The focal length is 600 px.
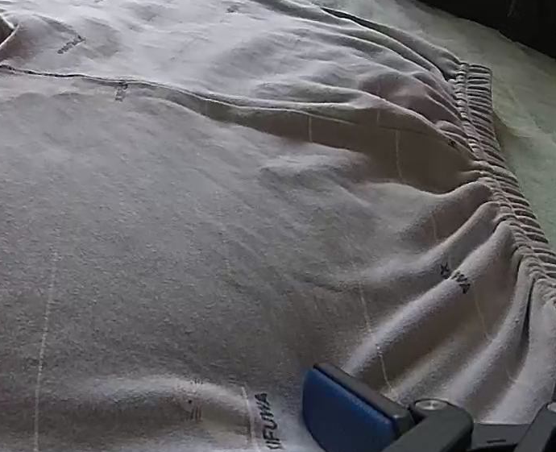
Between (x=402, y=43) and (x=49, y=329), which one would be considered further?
(x=402, y=43)

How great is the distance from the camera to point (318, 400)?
0.436ft

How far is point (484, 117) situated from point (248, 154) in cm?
14.2

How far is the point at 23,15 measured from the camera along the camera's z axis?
0.27m

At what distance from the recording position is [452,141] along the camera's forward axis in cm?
25.1

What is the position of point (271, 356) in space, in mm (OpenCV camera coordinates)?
(-1, 33, 153)

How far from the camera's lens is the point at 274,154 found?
0.737ft

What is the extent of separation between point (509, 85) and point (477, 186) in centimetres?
20.4

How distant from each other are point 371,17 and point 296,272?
0.34 m

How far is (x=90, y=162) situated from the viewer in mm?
196

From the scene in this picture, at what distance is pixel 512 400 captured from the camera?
0.16 metres

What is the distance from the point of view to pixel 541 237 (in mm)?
219

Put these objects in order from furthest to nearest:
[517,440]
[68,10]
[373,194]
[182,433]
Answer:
[68,10]
[373,194]
[182,433]
[517,440]

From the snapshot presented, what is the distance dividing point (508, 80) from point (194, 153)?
0.29 metres

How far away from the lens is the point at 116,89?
9.44 inches

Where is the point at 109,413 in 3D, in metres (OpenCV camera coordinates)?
(-0.037, 0.043, 0.128)

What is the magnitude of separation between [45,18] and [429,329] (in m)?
0.24

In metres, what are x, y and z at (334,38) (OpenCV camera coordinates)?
(0.037, -0.111, 0.348)

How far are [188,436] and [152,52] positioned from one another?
0.21 m

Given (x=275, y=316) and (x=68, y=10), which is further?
(x=68, y=10)

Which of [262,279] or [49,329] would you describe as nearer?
[49,329]

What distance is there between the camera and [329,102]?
0.25 m

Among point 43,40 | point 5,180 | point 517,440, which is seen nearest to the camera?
point 517,440
